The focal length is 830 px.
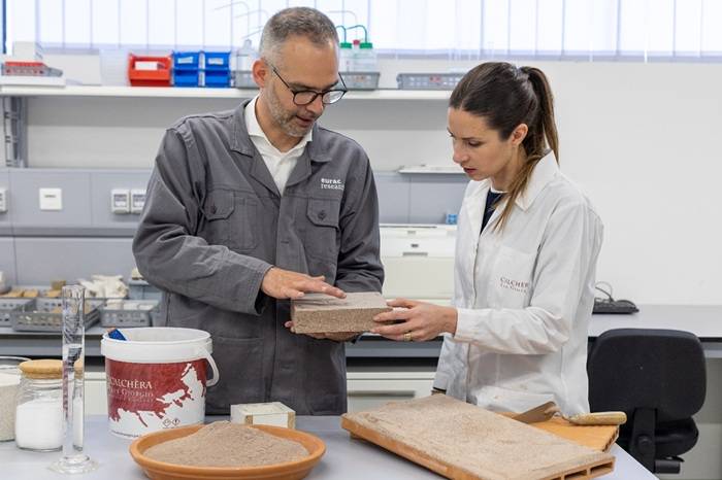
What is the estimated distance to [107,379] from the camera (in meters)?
1.45

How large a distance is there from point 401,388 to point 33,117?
1.85 meters

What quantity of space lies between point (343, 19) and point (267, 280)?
2.04 meters

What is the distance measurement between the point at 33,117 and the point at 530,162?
234 centimetres

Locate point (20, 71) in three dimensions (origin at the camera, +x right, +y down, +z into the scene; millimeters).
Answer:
(-1265, -626, 3076)

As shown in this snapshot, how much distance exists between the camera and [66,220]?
3.24 meters

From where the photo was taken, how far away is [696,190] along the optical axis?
140 inches

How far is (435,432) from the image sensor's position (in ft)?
4.56

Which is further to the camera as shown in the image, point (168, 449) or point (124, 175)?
point (124, 175)

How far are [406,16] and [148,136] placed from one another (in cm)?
118

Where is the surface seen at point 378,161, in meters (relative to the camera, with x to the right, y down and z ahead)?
(0.07, -0.33, 3.47)

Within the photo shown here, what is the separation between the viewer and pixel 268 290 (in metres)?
1.62

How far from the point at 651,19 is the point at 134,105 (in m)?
2.18

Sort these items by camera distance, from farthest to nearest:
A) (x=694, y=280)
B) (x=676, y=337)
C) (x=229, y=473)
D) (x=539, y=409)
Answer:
(x=694, y=280) → (x=676, y=337) → (x=539, y=409) → (x=229, y=473)

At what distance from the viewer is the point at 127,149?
3391 mm

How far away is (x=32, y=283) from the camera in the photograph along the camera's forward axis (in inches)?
129

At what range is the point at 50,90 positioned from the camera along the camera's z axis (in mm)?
3092

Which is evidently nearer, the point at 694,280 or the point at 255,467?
the point at 255,467

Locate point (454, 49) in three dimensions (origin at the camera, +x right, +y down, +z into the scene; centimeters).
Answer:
(39, -79, 346)

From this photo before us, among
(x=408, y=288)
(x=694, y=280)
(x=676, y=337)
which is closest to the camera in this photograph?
(x=676, y=337)

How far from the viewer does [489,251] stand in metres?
1.77

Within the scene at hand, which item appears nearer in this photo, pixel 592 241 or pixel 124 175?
pixel 592 241

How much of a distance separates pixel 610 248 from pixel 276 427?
96.6 inches
